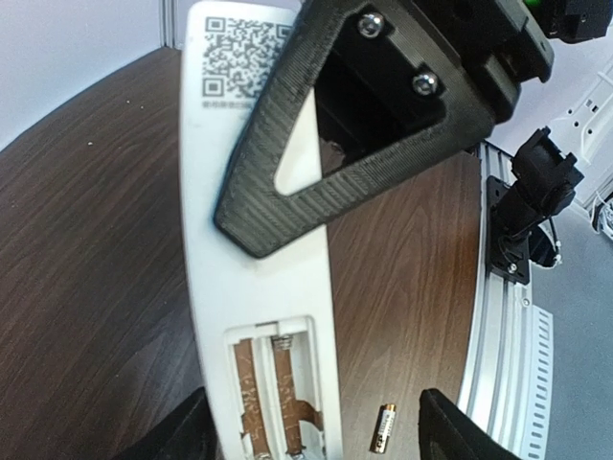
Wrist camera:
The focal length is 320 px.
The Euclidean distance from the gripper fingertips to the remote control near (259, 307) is 4.5cm.
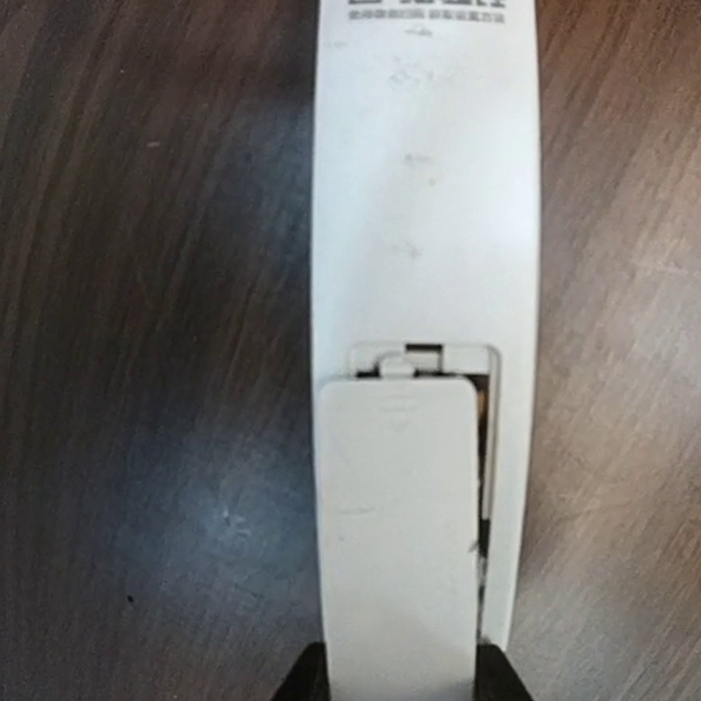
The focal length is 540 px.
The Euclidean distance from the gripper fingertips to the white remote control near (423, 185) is 8.6cm.
